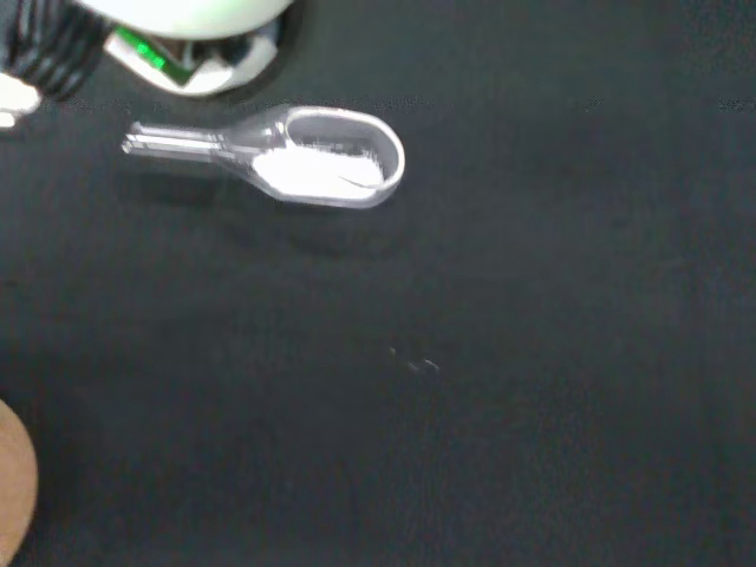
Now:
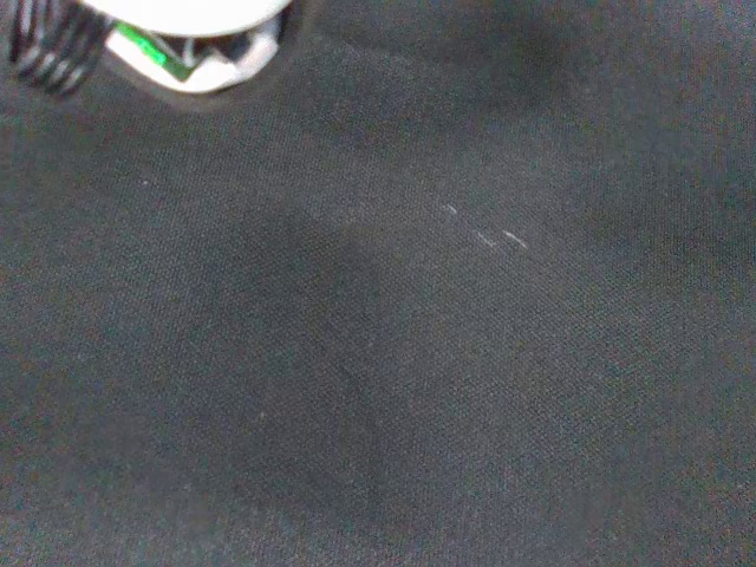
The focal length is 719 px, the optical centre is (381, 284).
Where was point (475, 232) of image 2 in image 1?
[412, 359]
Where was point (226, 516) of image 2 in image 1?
[277, 542]
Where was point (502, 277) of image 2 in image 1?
[430, 385]
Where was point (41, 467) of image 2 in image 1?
[174, 522]
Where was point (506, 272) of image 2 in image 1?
[432, 382]
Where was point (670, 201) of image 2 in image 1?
[533, 326]
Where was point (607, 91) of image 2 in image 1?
[492, 259]
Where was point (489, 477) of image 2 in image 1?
[427, 508]
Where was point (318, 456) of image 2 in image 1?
[326, 503]
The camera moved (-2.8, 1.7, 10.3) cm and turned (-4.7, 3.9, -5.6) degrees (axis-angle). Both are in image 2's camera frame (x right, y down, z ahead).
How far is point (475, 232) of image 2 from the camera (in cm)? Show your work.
In image 1: (412, 359)
Lens distortion: small
Without the rotation = (412, 359) rotated by (4.7, -3.9, 5.6) degrees = (358, 300)
Parallax in x = 358 - 475 = -117 px
Pixels from centre = 358 - 381 = -23 px
Depth = (focal length × move right - pixels from centre × move ahead) / parallax = (719 × (-2.8) - (-23) × 10.3) / (-117) = (-2013.2 - (-236.9)) / (-117) = -1776.3 / (-117) = 15.2 cm
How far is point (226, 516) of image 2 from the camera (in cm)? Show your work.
In image 1: (277, 542)
Lens distortion: small
Without the rotation = (277, 542) rotated by (4.7, -3.9, 5.6) degrees = (208, 467)
Parallax in y = 467 - 516 = -49 px
Pixels from centre = 467 - 284 = 183 px
Depth = (focal length × move down - pixels from centre × move ahead) / parallax = (719 × 1.7 - 183 × 10.3) / (-49) = (1222.3 - 1884.9) / (-49) = -662.6 / (-49) = 13.5 cm
